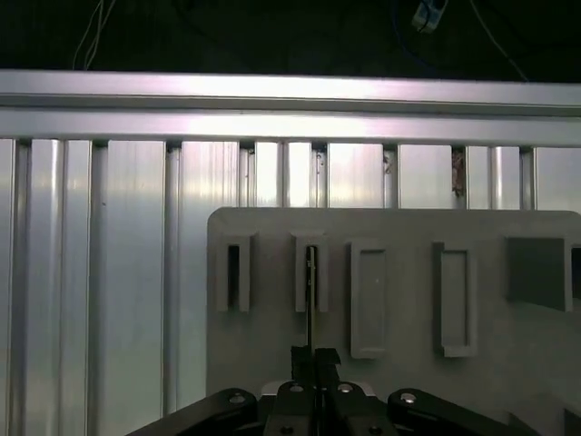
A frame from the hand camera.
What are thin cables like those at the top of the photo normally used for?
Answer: Carrying power or signals.
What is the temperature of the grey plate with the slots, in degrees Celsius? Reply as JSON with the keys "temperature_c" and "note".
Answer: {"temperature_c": null, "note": "The temperature can't be told from a photo."}
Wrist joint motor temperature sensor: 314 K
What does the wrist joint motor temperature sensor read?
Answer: The wrist joint motor temperature sensor reads 314 K.
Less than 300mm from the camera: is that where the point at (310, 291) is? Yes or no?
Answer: yes
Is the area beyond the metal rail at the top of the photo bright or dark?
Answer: The area beyond the metal rail is very dark.
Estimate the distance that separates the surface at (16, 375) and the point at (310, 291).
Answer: about 162mm
